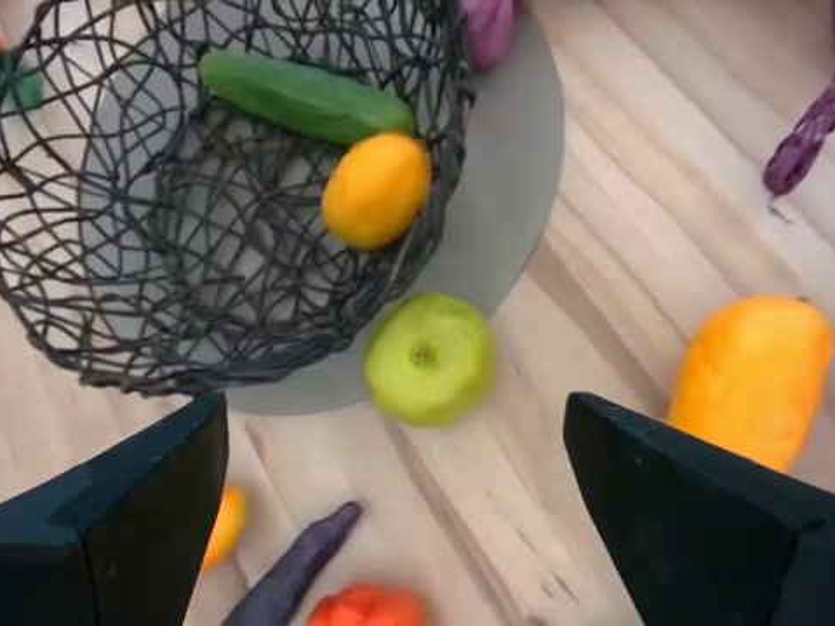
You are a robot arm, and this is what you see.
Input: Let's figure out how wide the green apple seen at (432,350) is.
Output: That'd be about 6.7 cm.
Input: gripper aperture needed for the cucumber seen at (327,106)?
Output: I'd estimate 4.3 cm.
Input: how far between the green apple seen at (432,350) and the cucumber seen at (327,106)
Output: approx 18.0 cm
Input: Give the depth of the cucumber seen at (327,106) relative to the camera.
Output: That's 36.6 cm.
